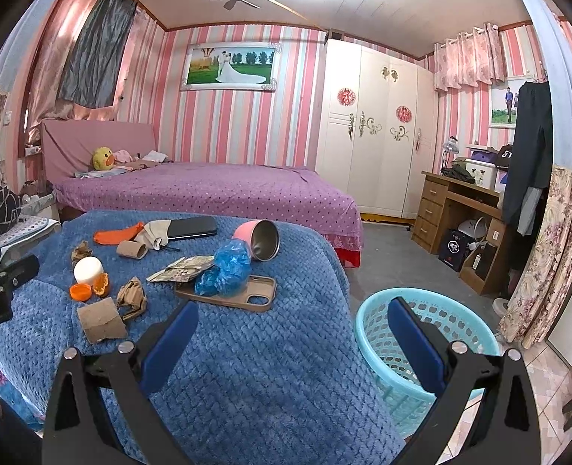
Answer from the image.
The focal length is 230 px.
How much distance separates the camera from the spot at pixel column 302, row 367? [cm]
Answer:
21.8 centimetres
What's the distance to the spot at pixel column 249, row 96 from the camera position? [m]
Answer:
2.657 metres
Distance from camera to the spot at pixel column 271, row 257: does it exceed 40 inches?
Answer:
no
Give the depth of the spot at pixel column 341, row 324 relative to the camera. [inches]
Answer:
11.4 inches
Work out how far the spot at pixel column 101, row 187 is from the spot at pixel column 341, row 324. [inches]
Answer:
60.2 inches
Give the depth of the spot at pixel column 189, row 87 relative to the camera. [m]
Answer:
2.523 metres
